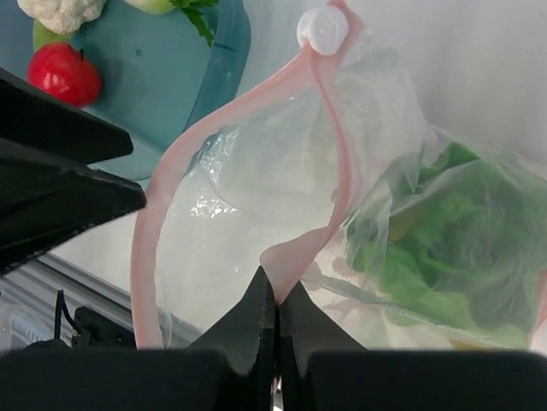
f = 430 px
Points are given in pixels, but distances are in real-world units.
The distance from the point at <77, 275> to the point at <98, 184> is 0.489 m.
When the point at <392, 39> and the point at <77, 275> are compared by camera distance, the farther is the point at <77, 275>.
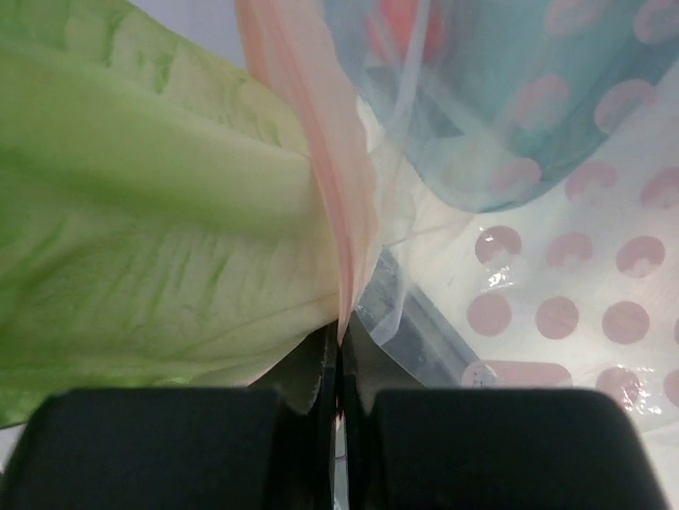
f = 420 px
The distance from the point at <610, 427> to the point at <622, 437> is 0.001 m.
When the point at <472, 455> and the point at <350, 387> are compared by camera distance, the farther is the point at <350, 387>.
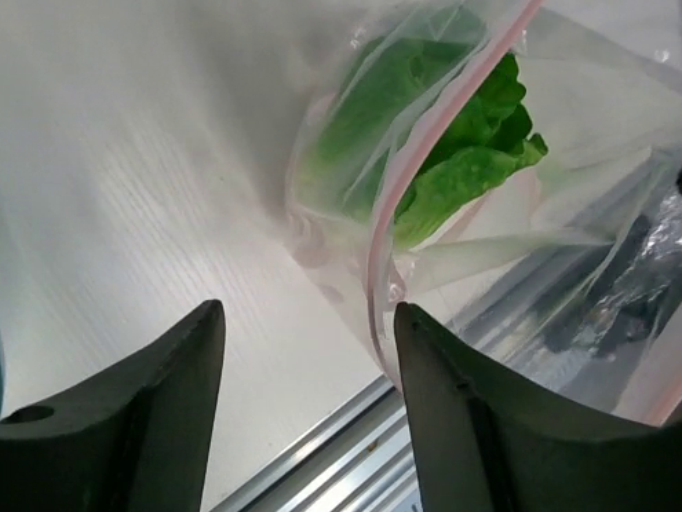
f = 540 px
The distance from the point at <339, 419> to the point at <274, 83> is 0.277 m.
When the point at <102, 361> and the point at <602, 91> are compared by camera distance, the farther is the point at <602, 91>.
